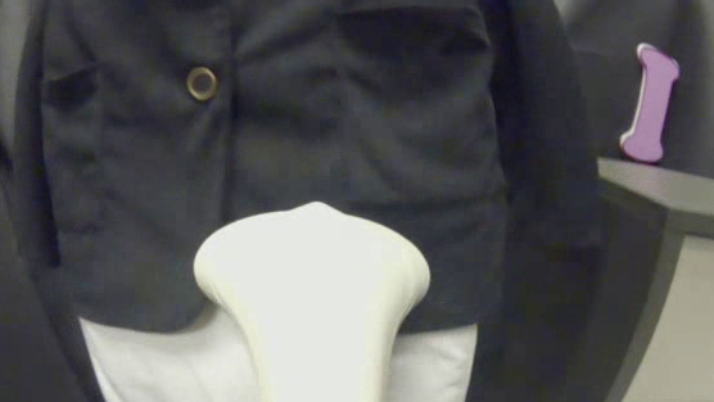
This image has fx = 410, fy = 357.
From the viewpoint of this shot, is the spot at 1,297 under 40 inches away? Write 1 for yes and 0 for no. 1
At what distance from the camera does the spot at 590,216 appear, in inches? 10 inches.
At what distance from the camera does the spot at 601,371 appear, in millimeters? 242 millimeters.
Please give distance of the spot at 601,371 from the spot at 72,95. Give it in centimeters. 47 centimeters.
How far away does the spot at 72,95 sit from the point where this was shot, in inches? 10 inches.
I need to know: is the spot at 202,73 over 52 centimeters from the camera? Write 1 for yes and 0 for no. 0
